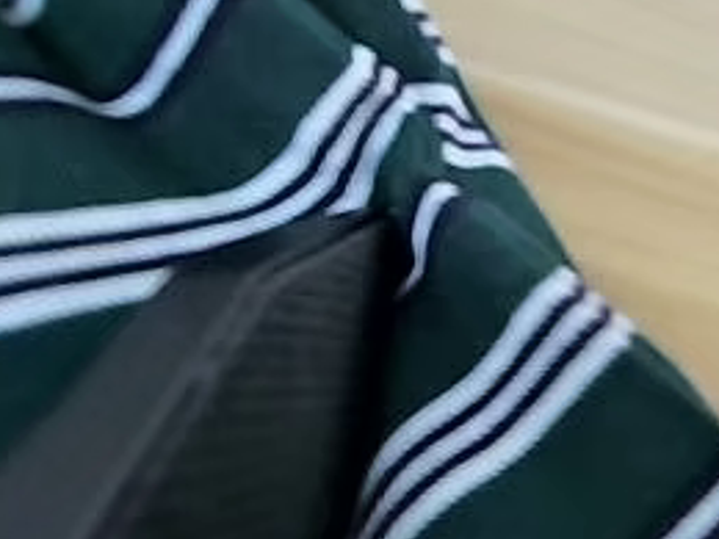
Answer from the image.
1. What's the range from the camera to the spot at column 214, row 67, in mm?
Looks like 96mm.
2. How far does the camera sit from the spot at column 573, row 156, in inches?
Close to 4.7in.
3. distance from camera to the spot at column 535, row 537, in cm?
That's 8.0cm.
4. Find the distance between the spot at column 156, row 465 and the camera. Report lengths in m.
Somewhere near 0.063m.
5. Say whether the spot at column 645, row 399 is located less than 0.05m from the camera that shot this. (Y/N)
N
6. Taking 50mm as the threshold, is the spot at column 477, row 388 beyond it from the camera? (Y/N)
Y
